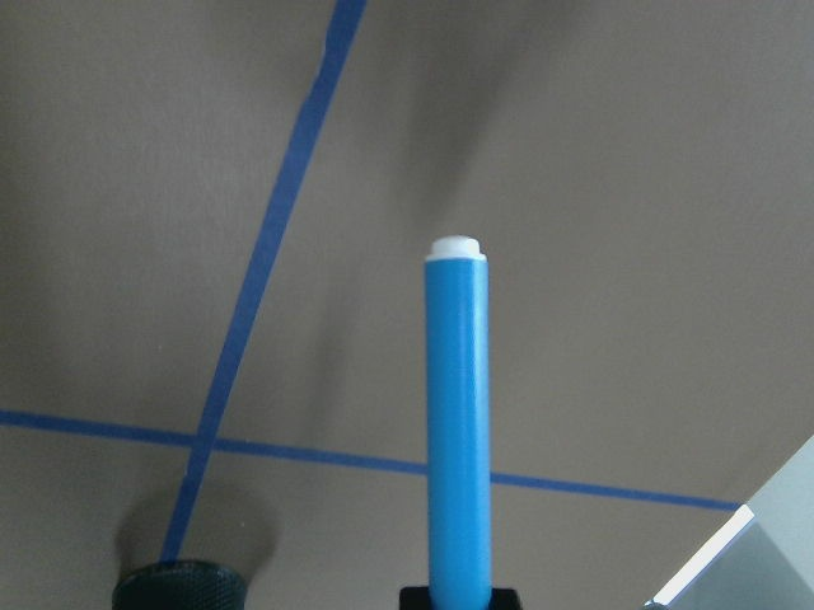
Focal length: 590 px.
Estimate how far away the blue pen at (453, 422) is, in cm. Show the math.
Real size ≈ 1.3 cm
Edges: (428, 423), (488, 422)
Apparent size = √((488 − 428)² + (423 − 422)²) = 60 px
Distance from the camera = focal length × real size / apparent size = 590 × 1.3 / 60 = 12.8 cm
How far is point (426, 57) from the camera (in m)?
0.226
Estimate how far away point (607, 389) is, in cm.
35.5
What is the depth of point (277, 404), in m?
0.309
